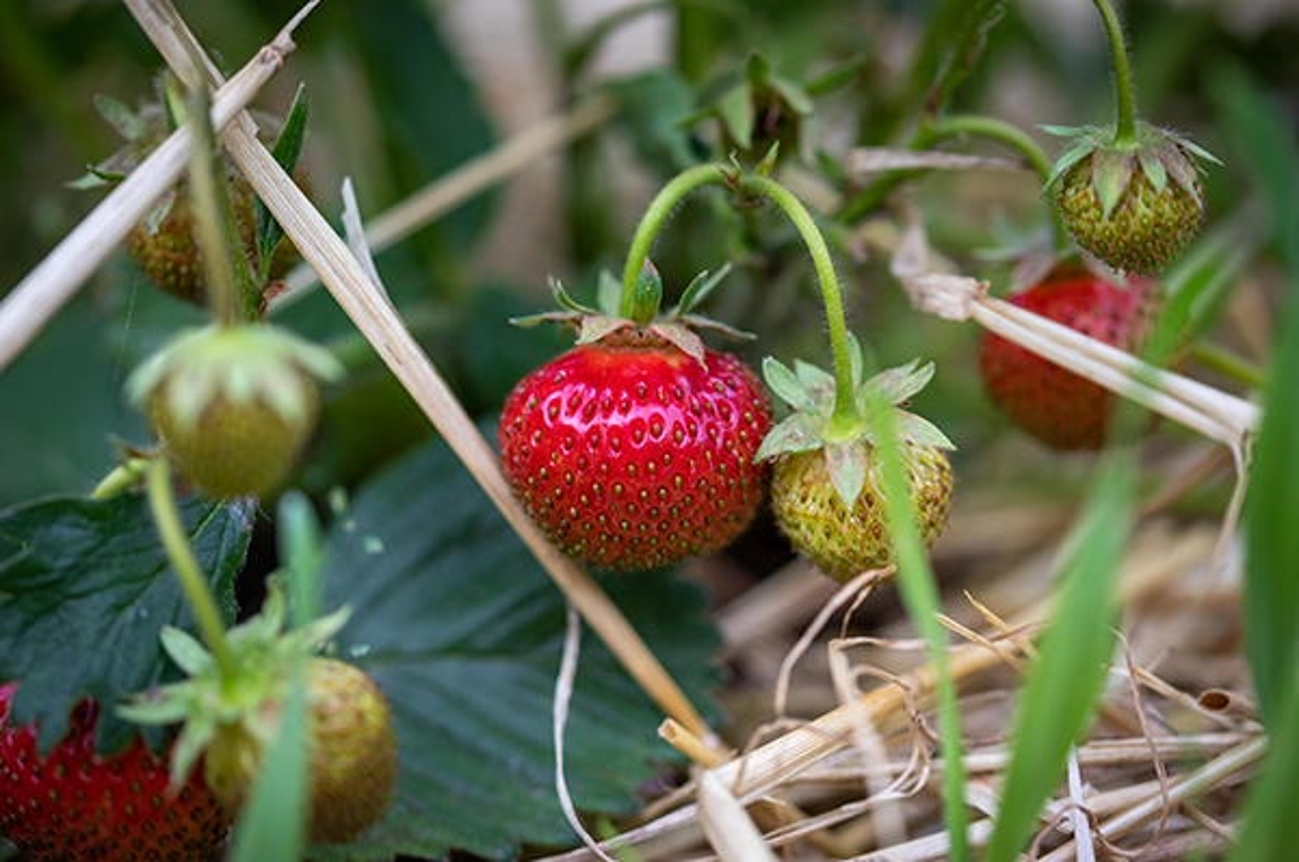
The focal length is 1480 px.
Prompt: teleop here, will the unripe green strawberry at 851,468 fit between the pads at 4 cm open?
Response: yes

Prompt: How far is the small green strawberry at 256,720 to the unripe green strawberry at 851,468?
Response: about 6.7 cm

Prompt: is the red fruit at 637,449 thinner than 7 cm across
Response: yes

